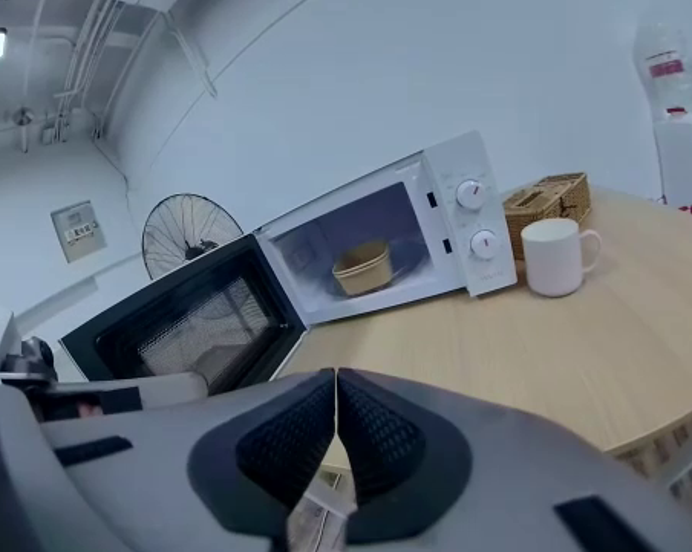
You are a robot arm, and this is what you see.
Question: What's the distance from my viewpoint to the white microwave located at (456, 220)?
Answer: 12.5in.

Question: Estimate how far from the lens the surface at (334, 110) is.
Answer: 39.3in.

Question: Estimate how far from the lens the surface at (444, 106) is.
Answer: 32.6in.

